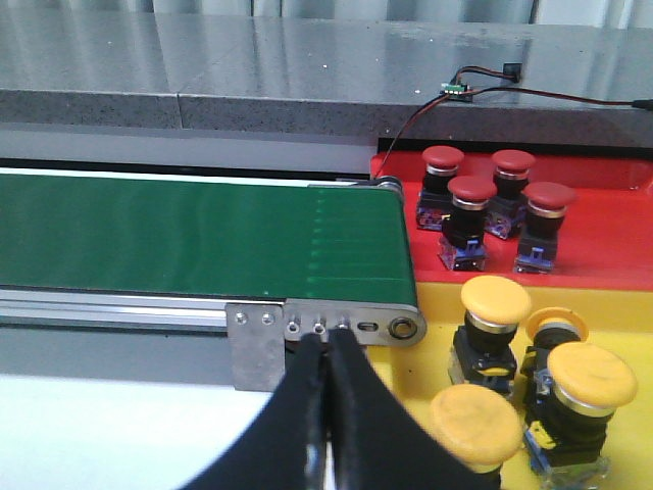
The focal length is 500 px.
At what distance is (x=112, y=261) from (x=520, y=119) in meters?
0.42

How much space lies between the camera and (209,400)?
31.8cm

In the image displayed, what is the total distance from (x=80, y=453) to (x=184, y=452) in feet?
0.19

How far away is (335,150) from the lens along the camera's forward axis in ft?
1.91

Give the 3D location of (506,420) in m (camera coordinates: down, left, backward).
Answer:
(0.075, -0.071, -0.204)

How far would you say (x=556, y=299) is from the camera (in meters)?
0.36

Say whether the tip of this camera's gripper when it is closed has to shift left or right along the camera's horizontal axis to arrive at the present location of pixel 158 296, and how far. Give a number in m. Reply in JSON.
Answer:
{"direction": "left", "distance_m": 0.102}

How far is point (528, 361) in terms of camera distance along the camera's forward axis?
30.6 cm

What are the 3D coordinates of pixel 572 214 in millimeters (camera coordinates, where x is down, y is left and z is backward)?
(-20, -246, -511)

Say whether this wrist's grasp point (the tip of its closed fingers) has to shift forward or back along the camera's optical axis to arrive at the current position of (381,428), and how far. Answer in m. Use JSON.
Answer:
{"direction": "back", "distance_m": 0.043}

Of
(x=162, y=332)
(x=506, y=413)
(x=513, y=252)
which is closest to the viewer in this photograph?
(x=506, y=413)

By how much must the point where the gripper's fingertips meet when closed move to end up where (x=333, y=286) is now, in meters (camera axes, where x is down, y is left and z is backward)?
(0.000, -0.001, -0.184)

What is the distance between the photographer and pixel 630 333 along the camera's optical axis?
1.182 feet

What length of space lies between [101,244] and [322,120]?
287 mm

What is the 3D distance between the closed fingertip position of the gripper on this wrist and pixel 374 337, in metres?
0.18

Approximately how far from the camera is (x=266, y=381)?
31.9cm

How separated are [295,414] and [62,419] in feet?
0.95

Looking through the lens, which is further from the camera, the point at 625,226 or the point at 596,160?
the point at 596,160

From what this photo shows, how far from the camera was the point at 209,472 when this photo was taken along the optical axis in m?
0.07

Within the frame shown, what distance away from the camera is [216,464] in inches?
2.63

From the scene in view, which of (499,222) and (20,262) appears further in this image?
(499,222)

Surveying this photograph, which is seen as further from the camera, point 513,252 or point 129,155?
point 129,155

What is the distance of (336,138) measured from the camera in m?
0.57

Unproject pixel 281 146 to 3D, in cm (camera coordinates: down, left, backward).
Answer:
(-10.3, 5.8, -58.8)

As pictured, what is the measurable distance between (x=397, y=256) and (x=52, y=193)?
28.4cm

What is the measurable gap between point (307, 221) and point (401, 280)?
0.10 m

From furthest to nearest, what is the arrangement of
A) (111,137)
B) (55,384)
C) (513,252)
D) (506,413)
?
(111,137)
(513,252)
(55,384)
(506,413)
